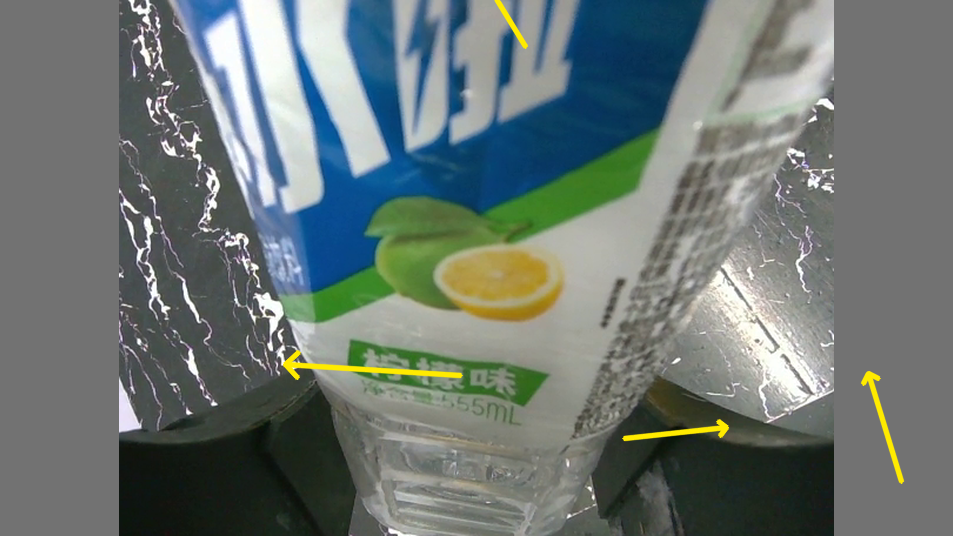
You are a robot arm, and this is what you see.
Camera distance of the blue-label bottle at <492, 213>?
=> 5.3 centimeters
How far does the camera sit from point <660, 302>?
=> 6.1 centimeters
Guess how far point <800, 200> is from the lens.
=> 29.8 centimeters
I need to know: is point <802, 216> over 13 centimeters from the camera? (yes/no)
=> Yes
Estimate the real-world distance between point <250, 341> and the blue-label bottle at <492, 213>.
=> 47.4 centimeters
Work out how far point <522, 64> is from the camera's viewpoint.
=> 4.4 centimeters
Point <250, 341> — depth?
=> 46.0 centimeters
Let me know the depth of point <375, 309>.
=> 6.5 centimeters
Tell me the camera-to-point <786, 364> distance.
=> 30.1 centimeters
